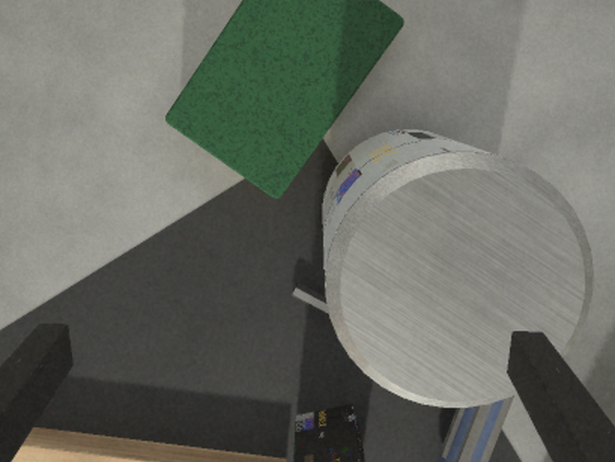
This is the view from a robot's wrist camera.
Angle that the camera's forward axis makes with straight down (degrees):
13
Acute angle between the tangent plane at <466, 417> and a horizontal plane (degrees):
53
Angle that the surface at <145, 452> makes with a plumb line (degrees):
1
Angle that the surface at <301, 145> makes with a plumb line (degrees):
90
